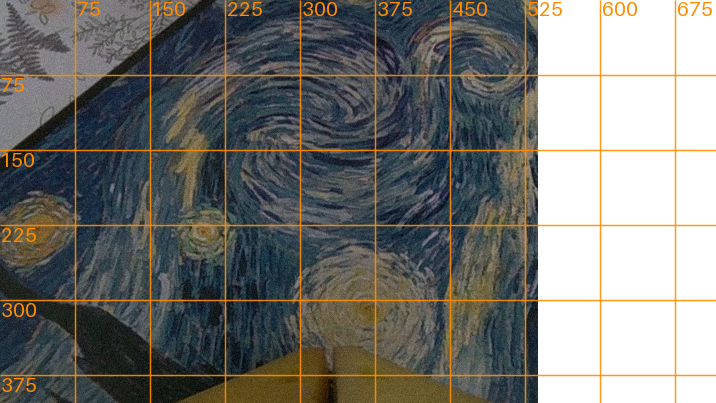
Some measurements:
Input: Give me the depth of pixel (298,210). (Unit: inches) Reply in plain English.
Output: About 4.5 inches.
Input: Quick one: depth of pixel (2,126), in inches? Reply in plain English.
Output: Around 9.0 inches.
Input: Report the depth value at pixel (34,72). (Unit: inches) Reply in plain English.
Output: Looks like 9.5 inches.
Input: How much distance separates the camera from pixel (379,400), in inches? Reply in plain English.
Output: Looks like 2.8 inches.
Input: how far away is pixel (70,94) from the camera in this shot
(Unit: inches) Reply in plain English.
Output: I'd say 9.3 inches.
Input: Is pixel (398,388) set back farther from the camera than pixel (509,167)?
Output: No
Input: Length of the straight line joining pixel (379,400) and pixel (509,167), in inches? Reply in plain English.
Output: About 3.0 inches.
